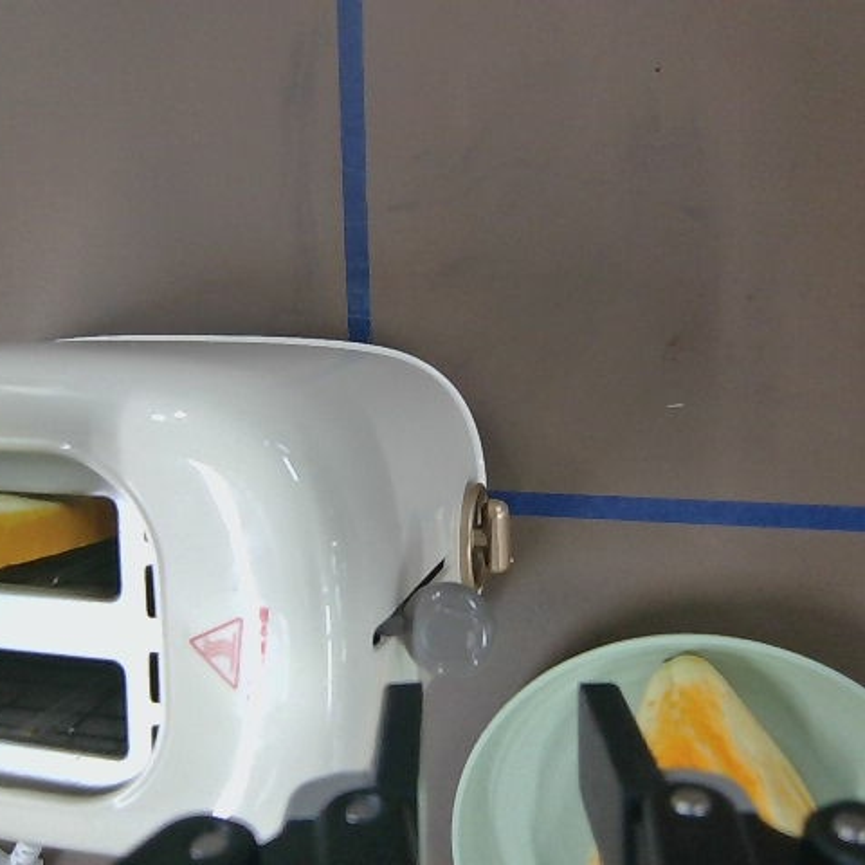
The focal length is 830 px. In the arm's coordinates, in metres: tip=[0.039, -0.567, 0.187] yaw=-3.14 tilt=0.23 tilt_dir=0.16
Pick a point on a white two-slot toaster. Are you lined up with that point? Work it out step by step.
White two-slot toaster: at (83, 698)
Spot straight below the gripper: (573, 517)
Offset right in the image ~ -0.128 m
Offset up in the image ~ -0.026 m
Image right, in the arm's axes = (cos(yaw), sin(yaw)) = (cos(-3.14), sin(-3.14)) = (-1.000, -0.002)
Image up, in the arm's axes = (-sin(yaw), cos(yaw)) = (0.002, -1.000)
Move = offset right * image right + offset up * image up = -0.128 * (-1.000, -0.002) + (-0.026) * (0.002, -1.000) = (0.128, 0.026) m
Target = tip + move = (0.039, -0.567) + (0.128, 0.026) = (0.167, -0.541) m
Length of the move = sqrt(0.128**2 + 0.026**2) = 0.131 m
Lined up (within 0.02 m)? 0.131 >= 0.02, so no
